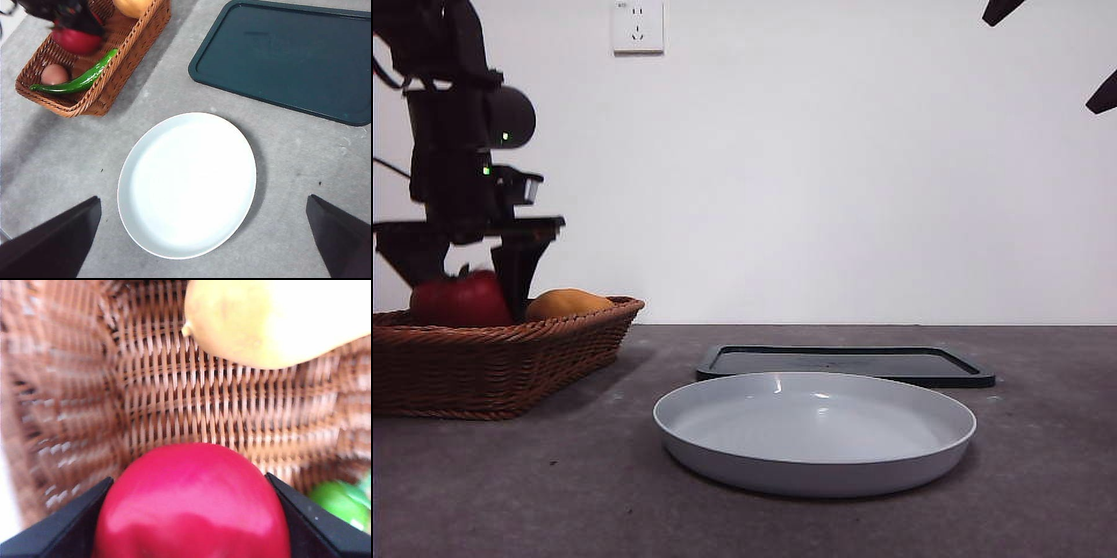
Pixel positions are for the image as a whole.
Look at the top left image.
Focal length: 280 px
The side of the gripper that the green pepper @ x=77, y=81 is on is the left.
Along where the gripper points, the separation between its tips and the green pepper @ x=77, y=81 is 35 cm.
